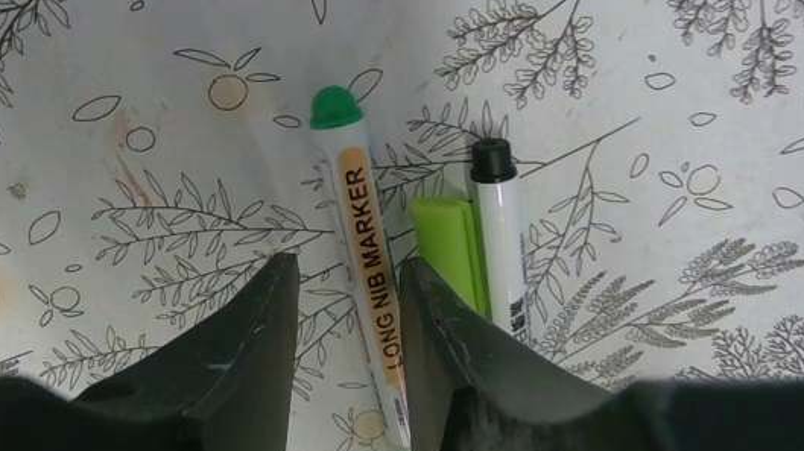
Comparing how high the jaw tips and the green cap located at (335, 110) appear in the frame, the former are lower.
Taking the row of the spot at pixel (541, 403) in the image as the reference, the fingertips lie above it.
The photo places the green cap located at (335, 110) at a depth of 14 centimeters.
